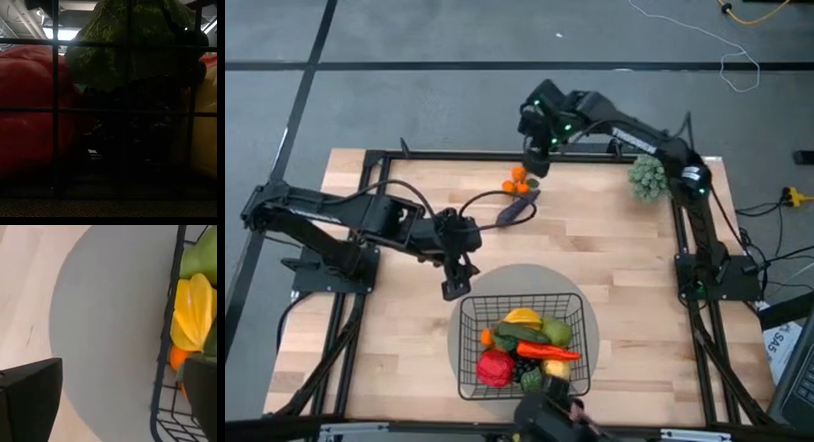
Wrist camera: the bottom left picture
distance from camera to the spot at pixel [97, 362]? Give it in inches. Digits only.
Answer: 13.7
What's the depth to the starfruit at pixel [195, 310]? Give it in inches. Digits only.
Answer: 11.9
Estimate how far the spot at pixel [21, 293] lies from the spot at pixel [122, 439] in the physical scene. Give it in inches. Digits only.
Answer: 8.6
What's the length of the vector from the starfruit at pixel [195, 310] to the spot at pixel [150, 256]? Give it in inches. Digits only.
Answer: 4.7
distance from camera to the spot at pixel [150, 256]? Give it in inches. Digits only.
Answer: 15.0
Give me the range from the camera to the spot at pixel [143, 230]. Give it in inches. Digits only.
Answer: 15.2
